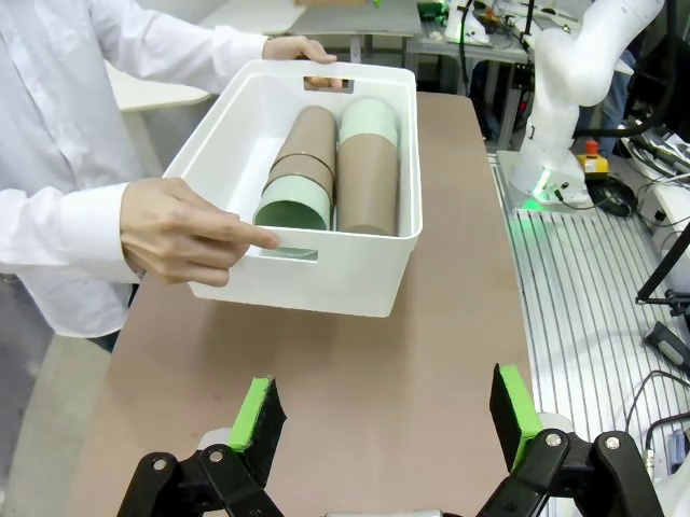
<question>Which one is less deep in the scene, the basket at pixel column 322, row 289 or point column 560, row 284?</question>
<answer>the basket at pixel column 322, row 289</answer>
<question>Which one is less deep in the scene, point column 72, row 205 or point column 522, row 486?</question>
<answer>point column 522, row 486</answer>
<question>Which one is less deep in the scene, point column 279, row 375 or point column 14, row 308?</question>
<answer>point column 279, row 375</answer>
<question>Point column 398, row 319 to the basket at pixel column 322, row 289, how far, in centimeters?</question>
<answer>19.9 cm</answer>
